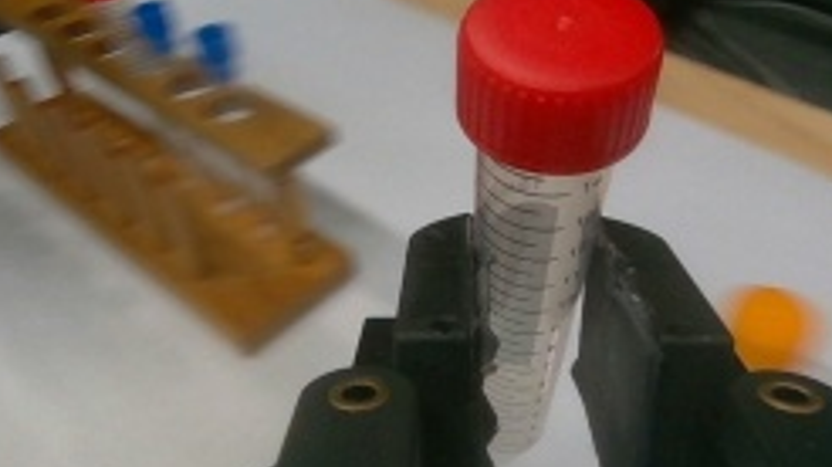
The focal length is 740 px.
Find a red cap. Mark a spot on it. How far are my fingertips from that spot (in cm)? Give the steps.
Where the fingertips would meet: pixel (516, 285), depth ≈ 11.2 cm
Red cap: pixel (563, 35), depth ≈ 6.4 cm
Ahead = object depth - fingertip depth = 6.4 - 11.2 = -4.8 cm
Right of the fingertips ≈ 0.0 cm
Down from the fingertips ≈ -2.4 cm
Total distance = sqrt(ahead^2 + right^2 + down^2) = sqrt((-4.8)^2 + 0.0^2 + (-2.4)^2) = 5.4 cm
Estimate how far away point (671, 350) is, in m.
0.07
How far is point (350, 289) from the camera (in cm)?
34.9
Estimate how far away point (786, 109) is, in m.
0.49
